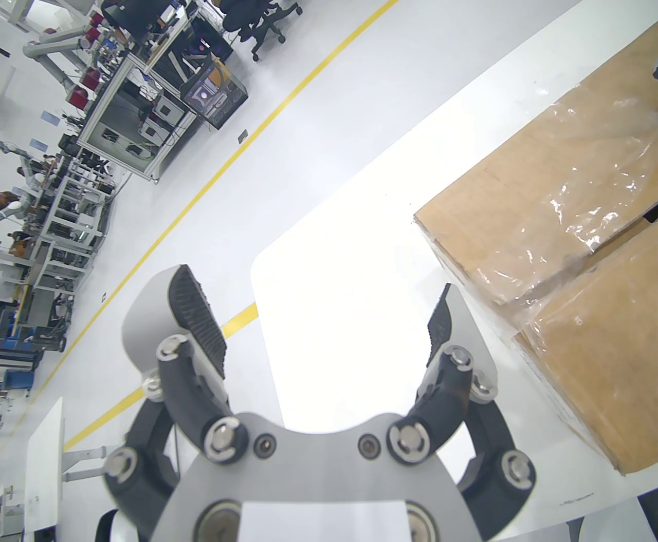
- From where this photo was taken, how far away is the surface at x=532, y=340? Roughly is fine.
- 7 inches.
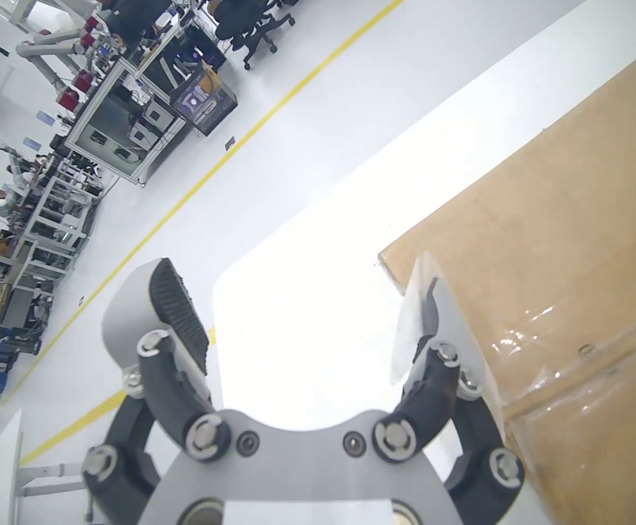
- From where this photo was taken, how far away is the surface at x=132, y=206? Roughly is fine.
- 116 inches.
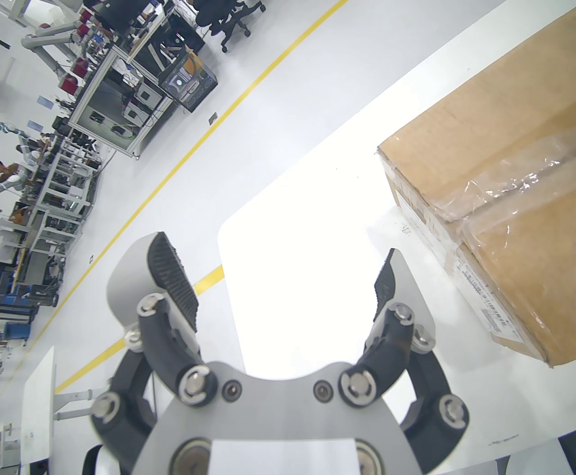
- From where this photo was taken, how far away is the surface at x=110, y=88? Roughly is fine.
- 103 inches.
